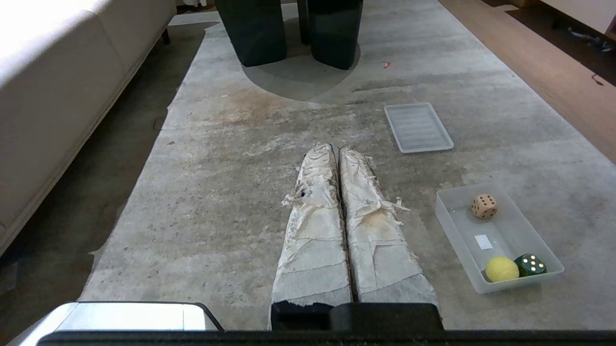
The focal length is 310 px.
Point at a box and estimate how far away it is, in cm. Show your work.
Position in the image: (510, 231)
Endpoints: (456, 254), (526, 218)
Apparent size = √((526 - 456)² + (254 - 218)²) = 79 px
Actual size ≈ 19.6 cm
Depth = focal length × actual size / apparent size = 310 × 19.6 / 79 = 76.9 cm
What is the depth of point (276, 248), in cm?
83.8
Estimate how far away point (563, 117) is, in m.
1.121
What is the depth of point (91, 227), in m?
0.938
